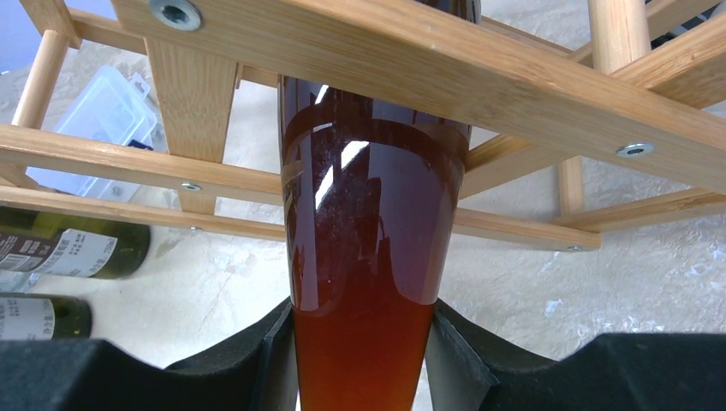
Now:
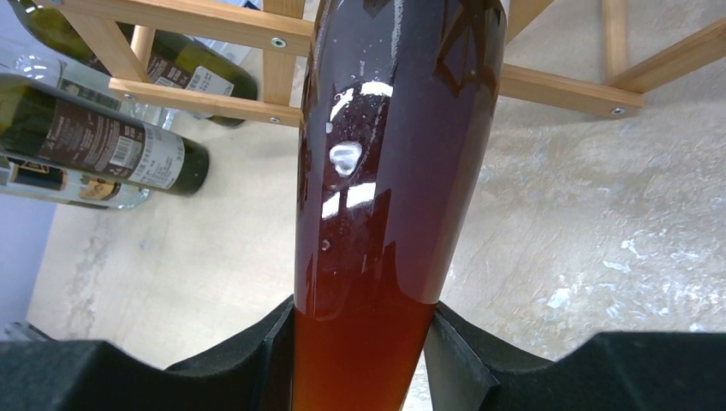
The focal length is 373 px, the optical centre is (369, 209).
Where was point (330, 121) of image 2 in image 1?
moved
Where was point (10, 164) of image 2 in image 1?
out of view
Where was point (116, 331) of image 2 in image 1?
out of view
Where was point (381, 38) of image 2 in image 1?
moved
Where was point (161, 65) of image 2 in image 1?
[8, 242]
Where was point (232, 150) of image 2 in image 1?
[120, 307]
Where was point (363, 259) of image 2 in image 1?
moved
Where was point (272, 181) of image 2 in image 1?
[171, 351]
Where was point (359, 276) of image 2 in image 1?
moved
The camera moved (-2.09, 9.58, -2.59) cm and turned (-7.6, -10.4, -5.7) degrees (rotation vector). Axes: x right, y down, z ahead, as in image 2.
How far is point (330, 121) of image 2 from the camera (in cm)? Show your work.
In image 1: it moved, so can't triangulate
Estimated depth: about 9.1 cm
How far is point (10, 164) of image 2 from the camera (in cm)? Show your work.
In image 1: out of view, so can't triangulate
Estimated depth: about 40.5 cm
